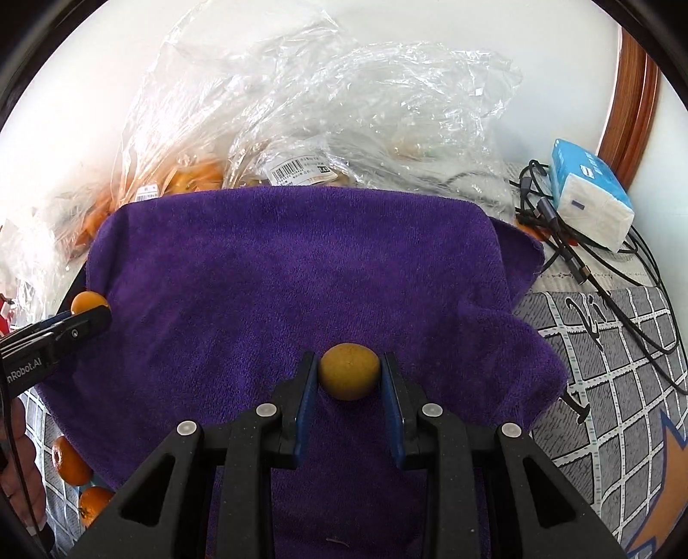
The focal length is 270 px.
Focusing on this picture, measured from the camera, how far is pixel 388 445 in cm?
10.4

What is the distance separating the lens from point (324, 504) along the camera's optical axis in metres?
0.090

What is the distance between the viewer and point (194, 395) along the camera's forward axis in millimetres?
120

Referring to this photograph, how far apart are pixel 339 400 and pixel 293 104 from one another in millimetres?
242

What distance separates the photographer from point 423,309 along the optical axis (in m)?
0.144

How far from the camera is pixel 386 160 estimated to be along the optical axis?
197 millimetres

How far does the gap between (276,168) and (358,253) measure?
9.7cm

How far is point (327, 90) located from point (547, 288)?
240 millimetres

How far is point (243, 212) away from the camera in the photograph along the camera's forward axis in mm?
179

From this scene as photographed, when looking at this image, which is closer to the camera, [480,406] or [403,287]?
[480,406]

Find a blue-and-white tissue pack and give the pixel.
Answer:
(591,198)

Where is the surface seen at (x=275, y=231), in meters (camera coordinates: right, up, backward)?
(-0.053, 0.044, -0.181)

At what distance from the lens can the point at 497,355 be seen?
0.321 feet

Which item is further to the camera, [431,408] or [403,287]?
[403,287]

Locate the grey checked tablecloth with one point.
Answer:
(601, 387)

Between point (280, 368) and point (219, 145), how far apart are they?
0.778ft

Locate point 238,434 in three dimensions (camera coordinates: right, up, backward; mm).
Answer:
(-31, -40, -62)

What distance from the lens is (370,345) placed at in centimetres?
13.4

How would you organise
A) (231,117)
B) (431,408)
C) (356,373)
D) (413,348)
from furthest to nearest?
(231,117)
(413,348)
(356,373)
(431,408)
